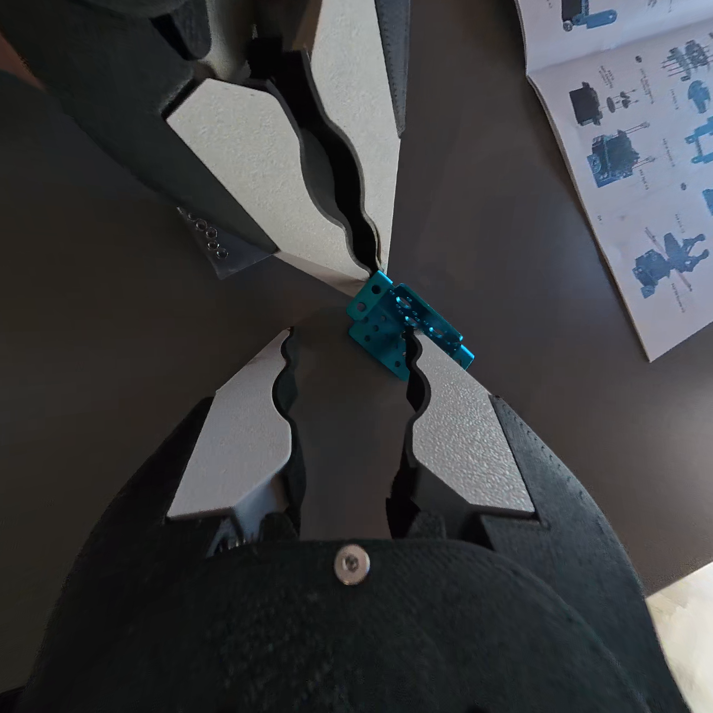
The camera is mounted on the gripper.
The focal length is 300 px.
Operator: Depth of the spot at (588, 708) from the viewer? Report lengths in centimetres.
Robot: about 3.7 cm
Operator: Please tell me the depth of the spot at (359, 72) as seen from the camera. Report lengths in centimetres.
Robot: about 8.4 cm
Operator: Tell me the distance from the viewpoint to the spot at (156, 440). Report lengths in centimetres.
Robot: about 13.9 cm
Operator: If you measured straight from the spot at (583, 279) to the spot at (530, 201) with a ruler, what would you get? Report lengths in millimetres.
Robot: about 62 mm
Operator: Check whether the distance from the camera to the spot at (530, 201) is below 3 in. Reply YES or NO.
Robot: NO
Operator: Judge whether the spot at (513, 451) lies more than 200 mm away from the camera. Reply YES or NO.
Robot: NO
